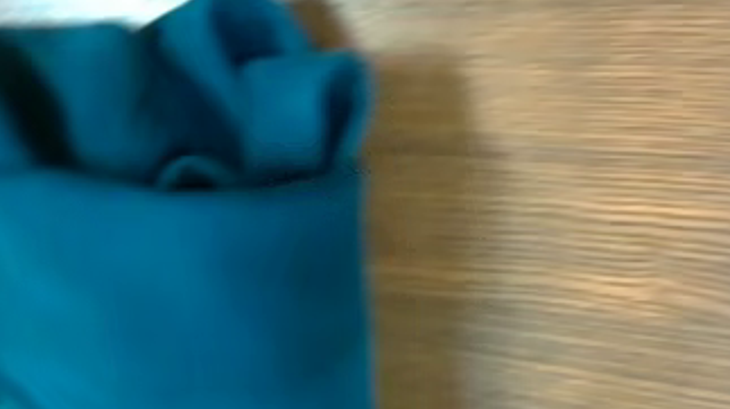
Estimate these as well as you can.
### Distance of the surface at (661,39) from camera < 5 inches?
no

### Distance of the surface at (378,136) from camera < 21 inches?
yes

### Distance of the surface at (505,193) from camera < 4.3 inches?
no

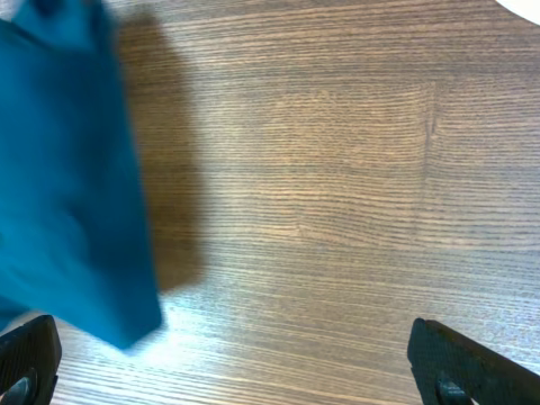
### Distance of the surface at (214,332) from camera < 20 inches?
yes

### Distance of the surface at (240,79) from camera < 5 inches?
no

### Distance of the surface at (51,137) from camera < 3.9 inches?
no

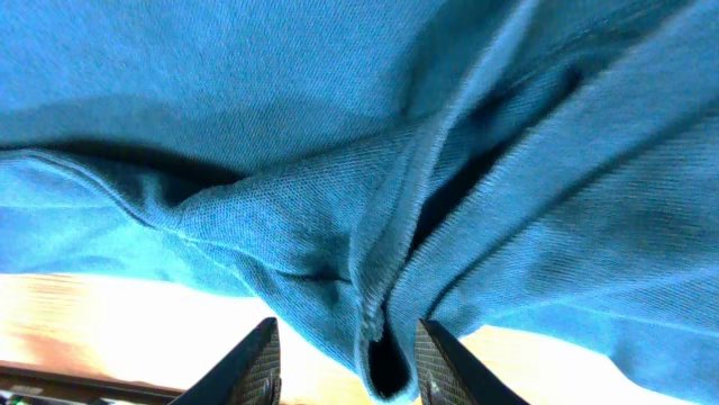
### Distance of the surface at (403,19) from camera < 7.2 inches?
yes

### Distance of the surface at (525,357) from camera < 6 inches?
no

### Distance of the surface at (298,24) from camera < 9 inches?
yes

